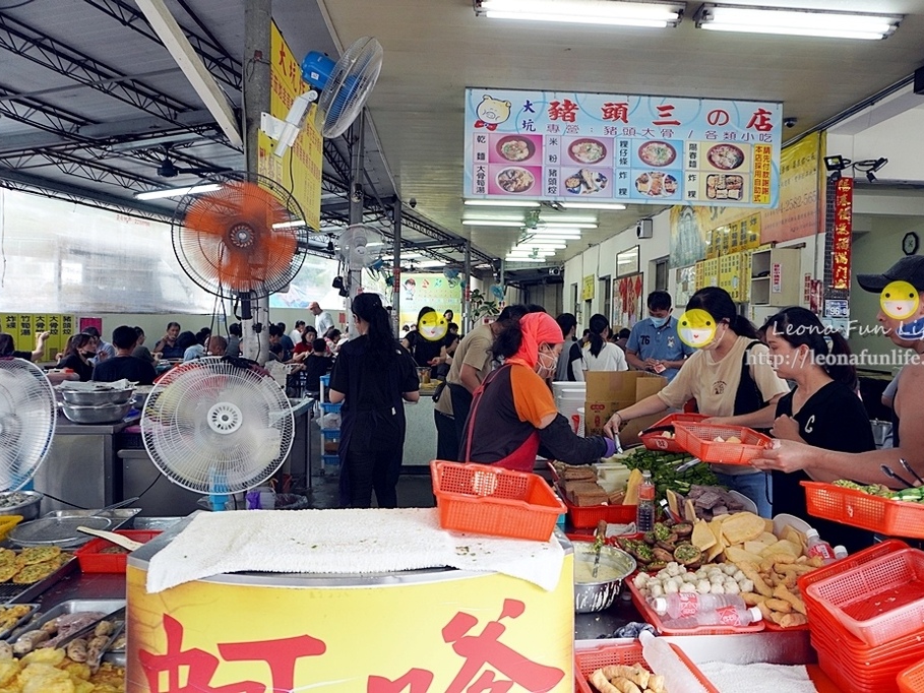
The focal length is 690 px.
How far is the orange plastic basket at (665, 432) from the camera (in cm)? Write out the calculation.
Endpoints: (648, 450), (703, 415)
Actual span ≈ 33.8 cm
Apparent span = √((703 − 648)² + (450 − 415)²) = 65 px
Depth = focal length × actual span ÷ apparent span = 690 × 33.8 ÷ 65 = 358.8 cm
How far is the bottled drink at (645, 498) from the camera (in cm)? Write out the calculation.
Endpoints: (648, 471), (644, 533)
Actual span ≈ 25.7 cm
Apparent span = √((648 − 644)² + (533 − 471)²) = 62 px
Depth = focal length × actual span ÷ apparent span = 690 × 25.7 ÷ 62 = 286.0 cm
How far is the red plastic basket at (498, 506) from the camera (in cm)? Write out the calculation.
Endpoints: (433, 494), (566, 509)
Actual span ≈ 31.7 cm
Apparent span = √((566 − 433)² + (509 − 494)²) = 134 px
Depth = focal length × actual span ÷ apparent span = 690 × 31.7 ÷ 134 = 163.2 cm
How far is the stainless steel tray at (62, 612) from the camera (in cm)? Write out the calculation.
Endpoints: (2, 638), (123, 598)
Actual span ≈ 42.5 cm
Apparent span = √((123 − 2)² + (638 − 598)²) = 127 px
Depth = focal length × actual span ÷ apparent span = 690 × 42.5 ÷ 127 = 230.9 cm
